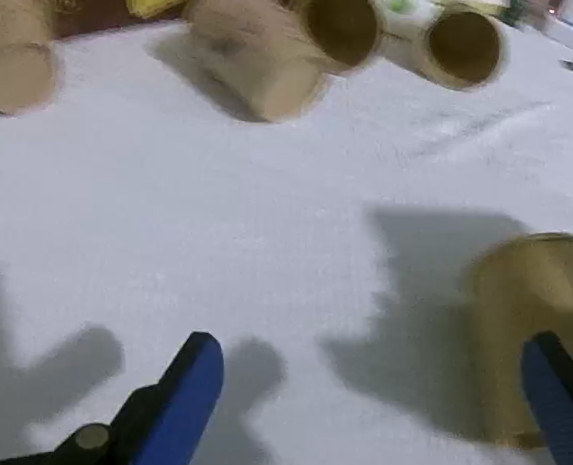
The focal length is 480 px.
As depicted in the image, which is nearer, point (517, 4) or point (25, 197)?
point (25, 197)

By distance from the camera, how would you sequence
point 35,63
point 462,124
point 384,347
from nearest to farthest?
point 384,347 → point 35,63 → point 462,124

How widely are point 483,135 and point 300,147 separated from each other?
0.152 m

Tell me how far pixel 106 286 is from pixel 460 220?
0.202 m

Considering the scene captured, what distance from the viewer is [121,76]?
12.53 inches

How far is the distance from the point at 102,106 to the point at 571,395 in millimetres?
304

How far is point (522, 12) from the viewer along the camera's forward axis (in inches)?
19.99

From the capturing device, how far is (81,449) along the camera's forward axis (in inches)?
2.91

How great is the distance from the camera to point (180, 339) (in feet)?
0.651

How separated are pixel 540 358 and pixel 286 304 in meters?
0.137

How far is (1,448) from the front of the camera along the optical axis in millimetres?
150

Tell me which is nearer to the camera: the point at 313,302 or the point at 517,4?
the point at 313,302

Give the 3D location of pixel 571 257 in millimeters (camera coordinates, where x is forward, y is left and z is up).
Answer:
(173, -118, -12)

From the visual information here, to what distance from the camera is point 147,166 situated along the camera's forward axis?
0.264 m

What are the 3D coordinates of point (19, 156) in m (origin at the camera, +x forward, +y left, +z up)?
(0.252, 0.163, 0.043)

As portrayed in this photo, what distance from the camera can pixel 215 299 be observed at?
0.704ft

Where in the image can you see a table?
(252,201)

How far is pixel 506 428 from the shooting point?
16.3cm
